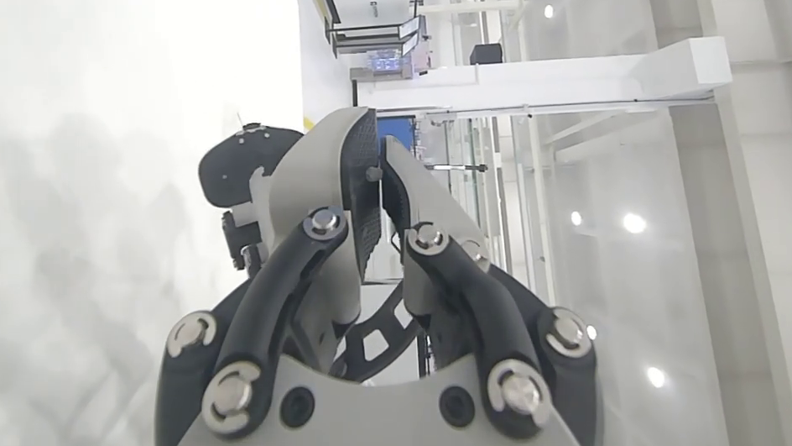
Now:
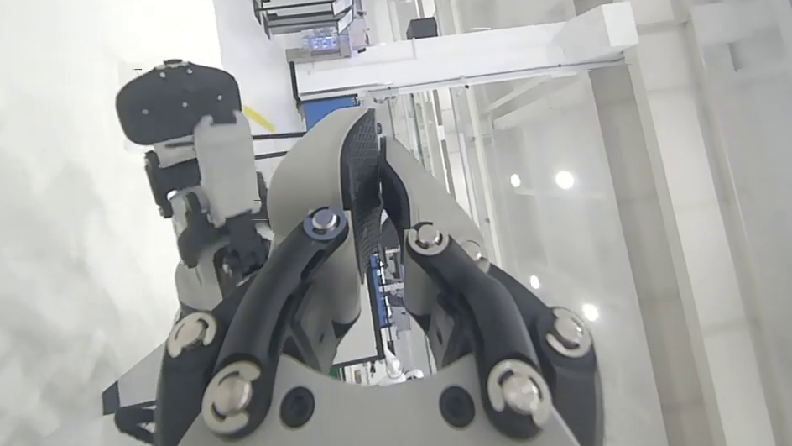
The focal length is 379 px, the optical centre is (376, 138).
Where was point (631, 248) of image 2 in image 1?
[712, 309]
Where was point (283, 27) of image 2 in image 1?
[350, 47]
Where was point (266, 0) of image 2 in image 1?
[337, 22]
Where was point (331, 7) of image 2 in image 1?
[398, 30]
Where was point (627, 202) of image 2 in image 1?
[710, 258]
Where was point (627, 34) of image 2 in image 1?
[719, 70]
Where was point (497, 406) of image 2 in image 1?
on the gripper
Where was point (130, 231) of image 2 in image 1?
[212, 254]
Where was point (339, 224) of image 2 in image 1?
on the gripper
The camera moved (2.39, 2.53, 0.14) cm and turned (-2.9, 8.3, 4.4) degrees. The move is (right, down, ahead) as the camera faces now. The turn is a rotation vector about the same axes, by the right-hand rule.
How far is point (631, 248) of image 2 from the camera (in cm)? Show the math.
Match in image 1: (712, 309)
Lens distortion: small
Corrected for the turn = (712, 309) rotated by (2.9, -8.3, -4.4) degrees = (629, 249)
Disparity in x = 629 - 631 = -2 px, too small to triangulate
Depth by eye ≈ 320.2 cm
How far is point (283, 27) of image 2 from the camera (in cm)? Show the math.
Match in image 1: (350, 47)
Lens distortion: small
Corrected for the turn = (350, 47) rotated by (2.9, -8.3, -4.4) degrees = (285, 29)
Disparity in x = 285 - 283 = 2 px, too small to triangulate
Depth by eye ≈ 381.0 cm
